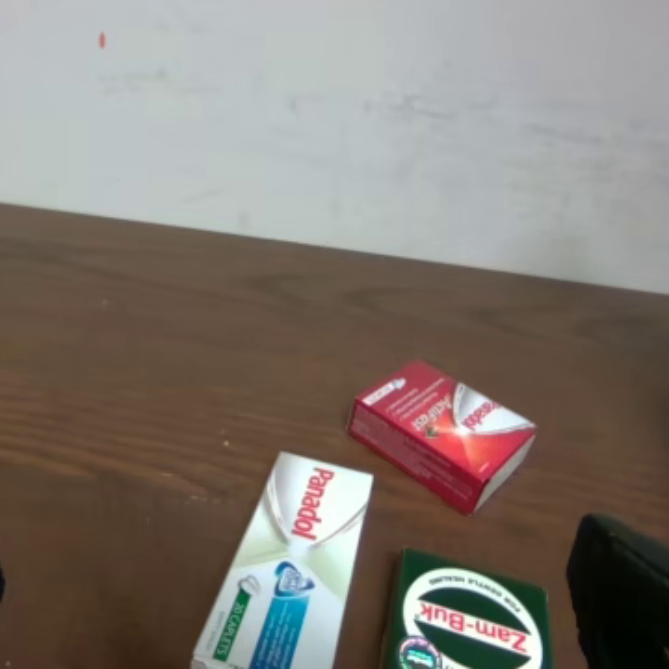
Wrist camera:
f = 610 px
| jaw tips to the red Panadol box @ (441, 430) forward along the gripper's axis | 212 mm |
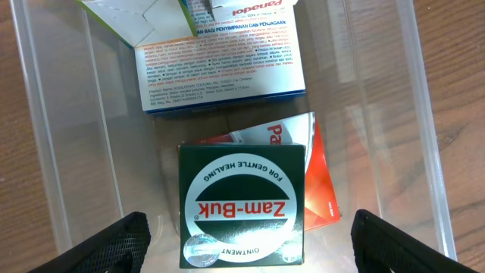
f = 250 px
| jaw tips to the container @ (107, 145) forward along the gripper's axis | 83 mm |
